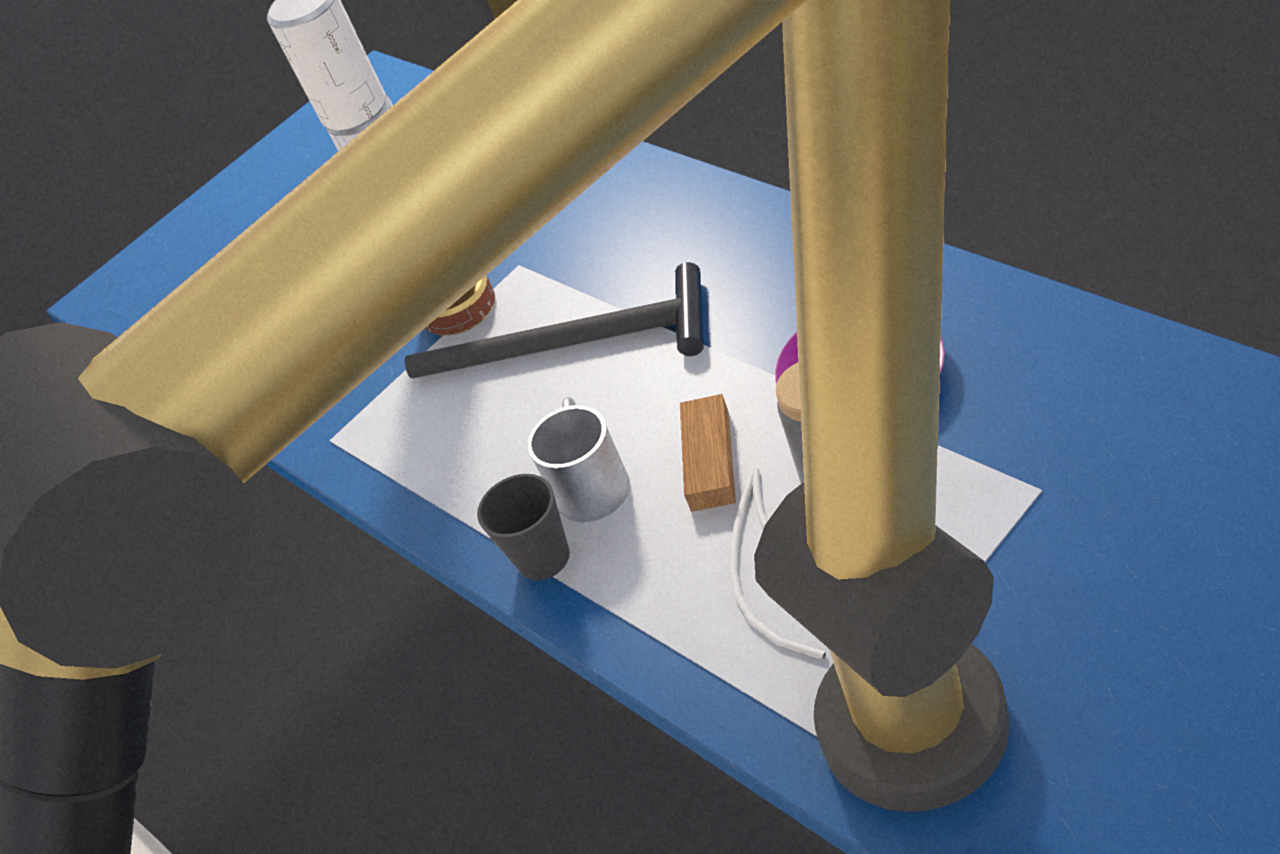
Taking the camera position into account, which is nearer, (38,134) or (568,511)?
(568,511)

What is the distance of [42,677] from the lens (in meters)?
0.647

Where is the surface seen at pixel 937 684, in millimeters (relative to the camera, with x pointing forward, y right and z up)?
(1032, 204, -177)

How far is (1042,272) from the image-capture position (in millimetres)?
2608

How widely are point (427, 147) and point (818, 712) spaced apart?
63.0 cm

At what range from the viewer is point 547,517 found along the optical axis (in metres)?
1.275

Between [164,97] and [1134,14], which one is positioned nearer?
[1134,14]

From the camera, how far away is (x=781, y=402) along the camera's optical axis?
1.226 metres

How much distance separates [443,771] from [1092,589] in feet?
4.353

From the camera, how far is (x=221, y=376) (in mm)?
623

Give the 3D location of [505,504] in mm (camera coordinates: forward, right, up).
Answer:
(1325, -118, -68)

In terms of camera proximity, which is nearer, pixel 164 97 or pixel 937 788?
pixel 937 788

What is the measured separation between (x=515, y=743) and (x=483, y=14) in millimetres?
2129

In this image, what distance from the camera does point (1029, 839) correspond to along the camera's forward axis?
1.048 m

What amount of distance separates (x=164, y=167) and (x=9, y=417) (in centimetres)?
325.9

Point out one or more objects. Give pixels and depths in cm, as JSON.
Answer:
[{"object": "can", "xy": [328, 61], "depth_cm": 135.2}, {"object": "block", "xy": [706, 453], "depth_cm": 134.2}]

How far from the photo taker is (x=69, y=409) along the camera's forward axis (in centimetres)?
61.4

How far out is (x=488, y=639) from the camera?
7.892ft
